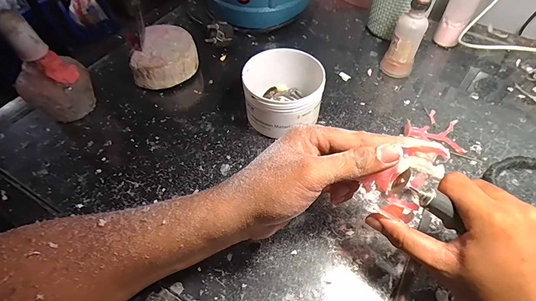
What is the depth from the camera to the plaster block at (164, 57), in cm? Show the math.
Edges: (129, 60), (198, 60)
Actual size across the line of sight: about 9.6 cm
Size in the image = 198 - 129 = 69 px
Focal length: about 310 px
Distance from the camera = focal length * actual size / size in the image = 310 * 9.6 / 69 = 43.1 cm
